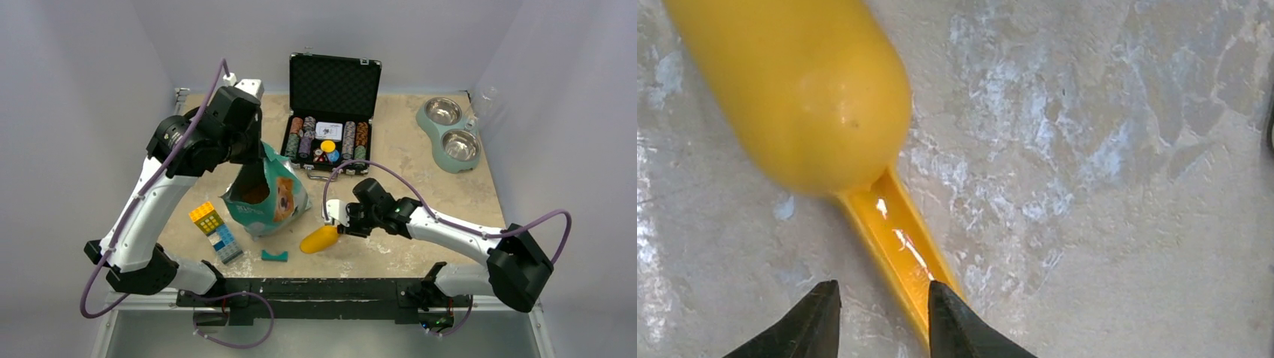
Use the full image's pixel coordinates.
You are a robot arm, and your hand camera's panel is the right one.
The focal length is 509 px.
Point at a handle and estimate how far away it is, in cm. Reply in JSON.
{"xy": [895, 235], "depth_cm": 18.6}
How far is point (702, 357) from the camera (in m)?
0.195
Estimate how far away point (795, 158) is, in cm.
14.6
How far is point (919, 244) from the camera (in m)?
0.190
